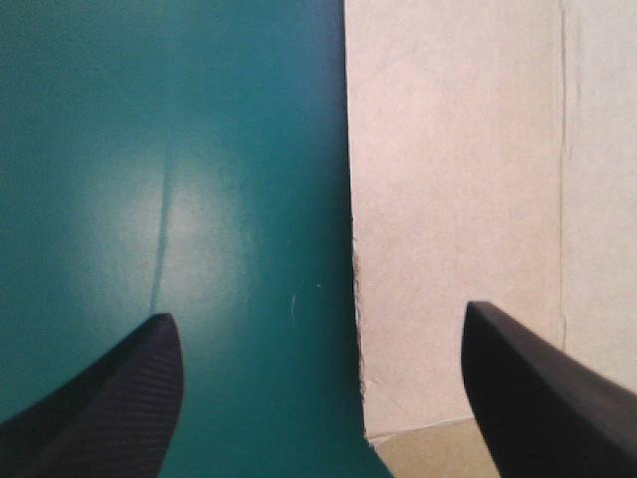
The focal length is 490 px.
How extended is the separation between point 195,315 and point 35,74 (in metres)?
0.145

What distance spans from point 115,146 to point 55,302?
0.087m

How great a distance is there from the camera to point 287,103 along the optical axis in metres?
0.239

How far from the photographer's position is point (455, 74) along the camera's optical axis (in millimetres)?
231

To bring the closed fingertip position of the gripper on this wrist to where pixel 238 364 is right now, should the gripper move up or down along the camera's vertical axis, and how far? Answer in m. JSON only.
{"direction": "down", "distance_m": 0.046}

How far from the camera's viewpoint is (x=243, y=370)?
0.255m

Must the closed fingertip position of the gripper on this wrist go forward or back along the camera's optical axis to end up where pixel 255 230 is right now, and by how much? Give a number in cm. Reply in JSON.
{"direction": "forward", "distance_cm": 12.5}

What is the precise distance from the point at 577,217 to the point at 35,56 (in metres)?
0.274

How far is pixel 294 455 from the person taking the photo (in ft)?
0.847

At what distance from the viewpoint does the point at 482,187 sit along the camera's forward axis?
234 millimetres

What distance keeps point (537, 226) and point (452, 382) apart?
8.7 cm

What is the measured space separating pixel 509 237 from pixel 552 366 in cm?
15.9

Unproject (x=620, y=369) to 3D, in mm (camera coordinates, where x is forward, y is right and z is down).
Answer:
(238, 146, 74)

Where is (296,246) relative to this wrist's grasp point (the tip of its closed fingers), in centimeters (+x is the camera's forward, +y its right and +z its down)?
(12.5, -1.1, -1.6)

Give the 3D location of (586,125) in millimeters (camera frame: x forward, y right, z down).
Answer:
(228, 125, -41)

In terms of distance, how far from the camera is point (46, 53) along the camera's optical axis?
0.246 m

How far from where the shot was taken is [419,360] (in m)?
0.243

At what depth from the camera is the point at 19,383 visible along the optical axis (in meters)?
0.265

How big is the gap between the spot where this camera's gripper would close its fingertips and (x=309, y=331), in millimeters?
132

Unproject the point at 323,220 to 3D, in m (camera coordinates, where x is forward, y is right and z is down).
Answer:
(0.243, 0.005, 0.003)

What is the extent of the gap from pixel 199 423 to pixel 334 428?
7.1 centimetres

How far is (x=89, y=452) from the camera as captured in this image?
0.248 feet
